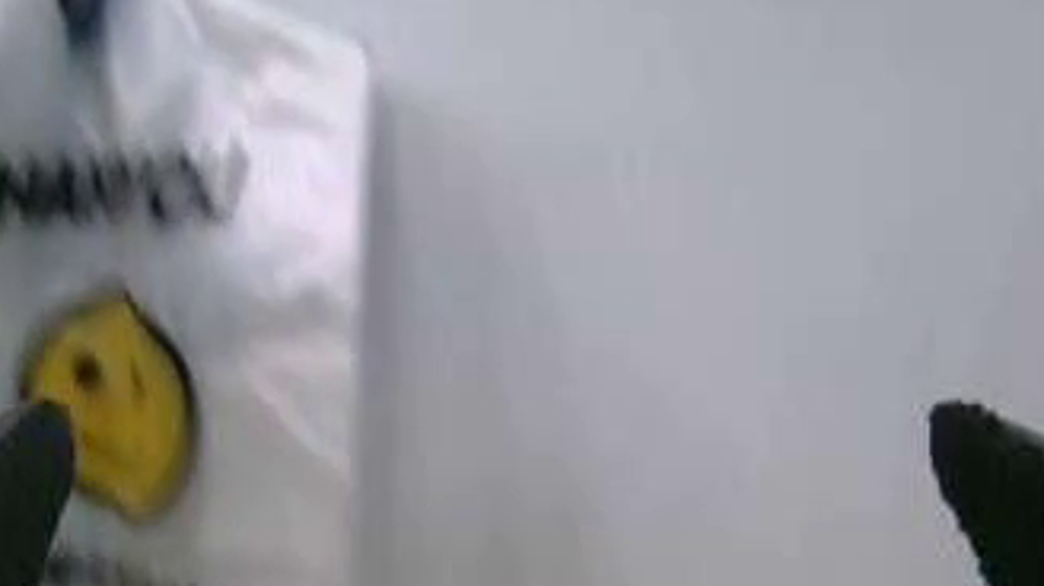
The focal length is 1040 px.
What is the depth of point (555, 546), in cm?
51.5
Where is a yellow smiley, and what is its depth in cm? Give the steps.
Location: (106, 364)
Edges: (65, 313), (173, 497)
Size in pixels = sqrt((173 - 65)**2 + (497 - 313)**2) = 213 px
Actual size ~ 10.4 cm
Depth = focal length * actual size / size in pixels = 1040 * 10.4 / 213 = 50.8 cm
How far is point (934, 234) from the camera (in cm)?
47.7
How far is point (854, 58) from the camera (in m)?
0.474
